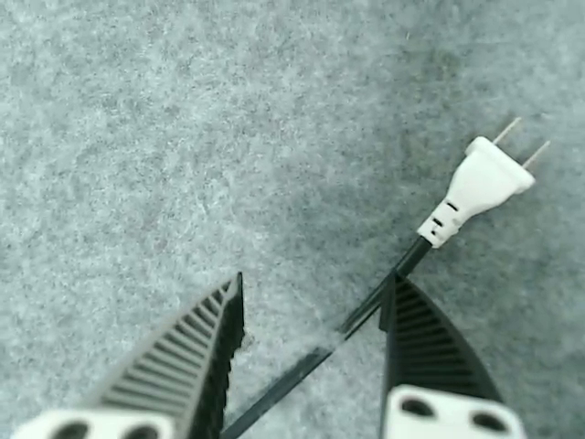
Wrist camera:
Query: Camera distance of pixel (293, 229) (inches)? Reply in plain English.
Result: From the viewpoint of this photo, pixel (293, 229) is 6.4 in away.
Query: Pixel (329, 120): more than 10 in from the lens or not? (Y/N)
Result: N
Query: Pixel (103, 210) from pixel (122, 45), distance (inches)? Reply in plain English.
Result: Pixel (122, 45) lies at a distance from pixel (103, 210) of about 2.8 in.
Query: What's the z-distance of pixel (526, 420) from the camera (inches)? Reply in plain English.
Result: Pixel (526, 420) lies at roughly 5.6 in from the camera.
Query: Work out how far pixel (103, 210) is from the camera's viewpoint. Answer in inches. Reply in plain English.
Result: Pixel (103, 210) lies at roughly 6.9 in from the camera.
Query: Give me the depth of pixel (122, 45). Answer in inches. Reply in plain English.
Result: Along the camera's viewing axis, pixel (122, 45) is 7.1 in out.
Query: Give the depth of pixel (510, 233) relative to the camera. Answer in inches. Reply in plain English.
Result: The estimated depth of pixel (510, 233) from the camera is 5.8 in.
Query: Next, the distance between pixel (510, 233) and pixel (526, 420). Answer in inches. Reply in plain English.
Result: A straight line from pixel (510, 233) to pixel (526, 420) would be 2.6 in long.
